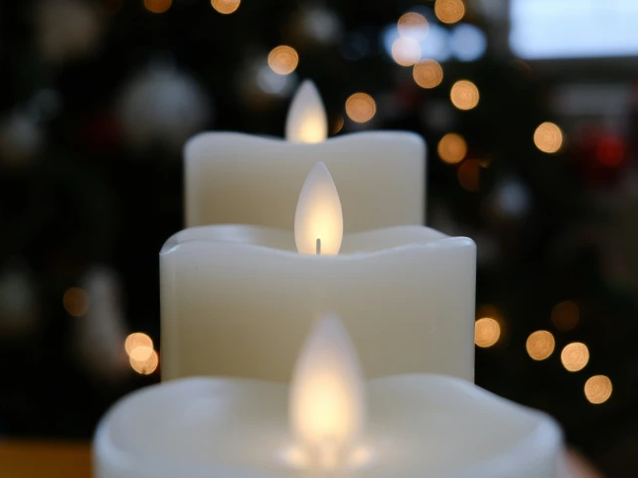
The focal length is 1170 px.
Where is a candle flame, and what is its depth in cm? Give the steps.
Position in the image: (328, 396)
Edge pixels: (328, 313), (328, 467)
Size in pixels = 467 − 313 = 154 px
Physical size ≈ 3.1 cm
Depth = focal length × physical size / size in pixels = 1170 × 3.1 / 154 = 23.6 cm
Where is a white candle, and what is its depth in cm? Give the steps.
Position in the image: (287, 292)
Edge pixels: (163, 295), (474, 292)
Size in pixels = √((474 − 163)² + (295 − 292)²) = 311 px
Physical size ≈ 7.3 cm
Depth = focal length × physical size / size in pixels = 1170 × 7.3 / 311 = 27.5 cm
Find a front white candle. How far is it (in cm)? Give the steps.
Position in the image: (327, 426)
Edge pixels: (102, 426), (560, 434)
Size in pixels = √((560 − 102)² + (434 − 426)²) = 458 px
Physical size ≈ 9.1 cm
Depth = focal length × physical size / size in pixels = 1170 × 9.1 / 458 = 23.2 cm
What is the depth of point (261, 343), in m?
0.270
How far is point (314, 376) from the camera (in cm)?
23.1
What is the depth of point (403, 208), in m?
0.358
